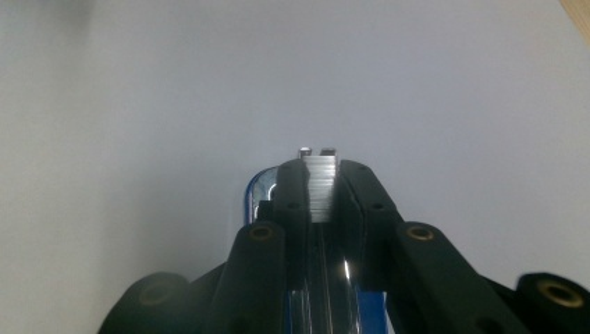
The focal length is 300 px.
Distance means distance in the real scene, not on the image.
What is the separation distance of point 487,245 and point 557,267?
3.4cm

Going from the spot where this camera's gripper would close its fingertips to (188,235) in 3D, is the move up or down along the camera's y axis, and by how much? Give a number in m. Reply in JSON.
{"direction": "down", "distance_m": 0.025}

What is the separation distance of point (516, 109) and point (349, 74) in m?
0.10

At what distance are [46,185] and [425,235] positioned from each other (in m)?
0.16

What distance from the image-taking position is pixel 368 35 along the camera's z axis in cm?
19.8

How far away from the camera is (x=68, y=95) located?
0.16m

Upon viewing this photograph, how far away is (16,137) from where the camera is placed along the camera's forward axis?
150 millimetres

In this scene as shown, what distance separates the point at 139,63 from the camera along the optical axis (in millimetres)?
175

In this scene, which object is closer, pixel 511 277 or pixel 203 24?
pixel 511 277

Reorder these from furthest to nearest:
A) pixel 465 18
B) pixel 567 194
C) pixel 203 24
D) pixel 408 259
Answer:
pixel 465 18 → pixel 203 24 → pixel 567 194 → pixel 408 259

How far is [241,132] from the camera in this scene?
161 millimetres

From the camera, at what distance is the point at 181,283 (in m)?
0.06

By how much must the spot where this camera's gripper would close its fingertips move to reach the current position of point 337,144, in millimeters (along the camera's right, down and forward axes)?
(14, -19, 50)

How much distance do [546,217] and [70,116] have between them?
25.3 centimetres

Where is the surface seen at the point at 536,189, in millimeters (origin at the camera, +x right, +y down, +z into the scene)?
(130, 13, 161)

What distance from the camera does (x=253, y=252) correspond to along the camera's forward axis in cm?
6.3

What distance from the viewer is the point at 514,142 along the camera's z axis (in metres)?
0.17

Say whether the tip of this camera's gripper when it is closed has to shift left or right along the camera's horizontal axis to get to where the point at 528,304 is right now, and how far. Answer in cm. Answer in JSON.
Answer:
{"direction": "right", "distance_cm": 3.4}

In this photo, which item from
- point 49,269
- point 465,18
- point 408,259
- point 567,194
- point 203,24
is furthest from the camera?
point 465,18

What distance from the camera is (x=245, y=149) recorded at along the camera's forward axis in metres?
0.16

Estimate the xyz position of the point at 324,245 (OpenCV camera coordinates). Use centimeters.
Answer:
(0.9, 2.4, 9.1)

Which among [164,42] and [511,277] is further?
[164,42]

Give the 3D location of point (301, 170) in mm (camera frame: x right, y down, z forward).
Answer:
(2, 1, 93)

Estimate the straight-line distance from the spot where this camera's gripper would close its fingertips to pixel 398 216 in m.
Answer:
0.04

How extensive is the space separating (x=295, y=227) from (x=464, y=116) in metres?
0.15

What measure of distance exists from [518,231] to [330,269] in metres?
0.12

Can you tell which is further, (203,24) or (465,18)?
(465,18)
